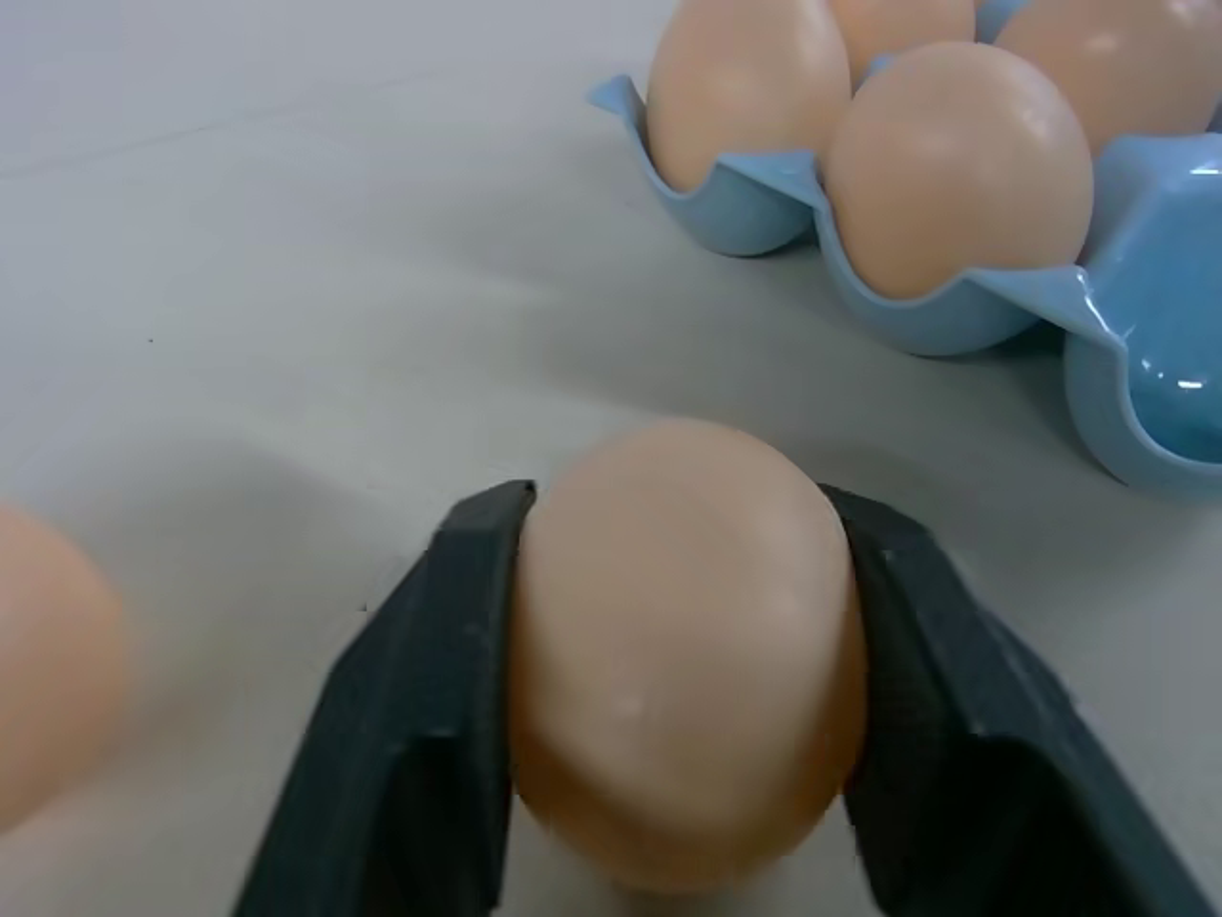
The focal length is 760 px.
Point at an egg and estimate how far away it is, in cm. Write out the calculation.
Pixel: (957, 170)
Edges: (930, 47), (979, 267)
Apparent span = √((979 - 930)² + (267 - 47)²) = 225 px
Real span ≈ 3.7 cm
Distance = focal length × real span / apparent span = 760 × 3.7 / 225 = 12.5 cm
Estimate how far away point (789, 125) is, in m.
0.139
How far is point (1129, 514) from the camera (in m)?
0.118
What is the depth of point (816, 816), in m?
0.071
